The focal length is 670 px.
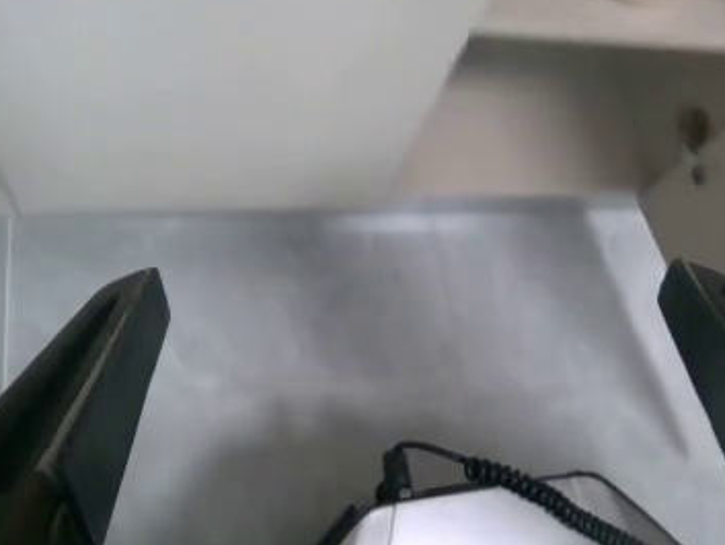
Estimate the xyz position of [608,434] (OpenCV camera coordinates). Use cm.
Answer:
(35.2, 23.1, 92.9)

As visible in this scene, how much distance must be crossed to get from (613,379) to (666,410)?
9.3cm

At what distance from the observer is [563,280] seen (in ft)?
3.327

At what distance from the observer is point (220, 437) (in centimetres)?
78.8

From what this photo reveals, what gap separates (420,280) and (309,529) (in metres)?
0.368

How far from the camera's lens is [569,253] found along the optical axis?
3.402 ft

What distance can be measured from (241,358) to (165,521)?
0.689ft

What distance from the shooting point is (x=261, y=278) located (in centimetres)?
88.1

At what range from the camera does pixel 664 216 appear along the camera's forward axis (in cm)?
92.7

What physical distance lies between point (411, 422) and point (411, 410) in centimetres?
1.7

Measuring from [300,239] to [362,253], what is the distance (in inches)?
3.46

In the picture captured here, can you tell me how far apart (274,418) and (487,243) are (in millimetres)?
417

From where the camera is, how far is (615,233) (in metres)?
1.078

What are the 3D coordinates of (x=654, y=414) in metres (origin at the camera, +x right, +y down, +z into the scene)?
(0.430, 0.209, 0.960)

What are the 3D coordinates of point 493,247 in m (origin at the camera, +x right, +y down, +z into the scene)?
(0.198, -0.036, 1.002)

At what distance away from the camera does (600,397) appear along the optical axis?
0.951 meters

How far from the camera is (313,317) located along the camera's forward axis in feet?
2.885

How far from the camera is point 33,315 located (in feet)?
2.498
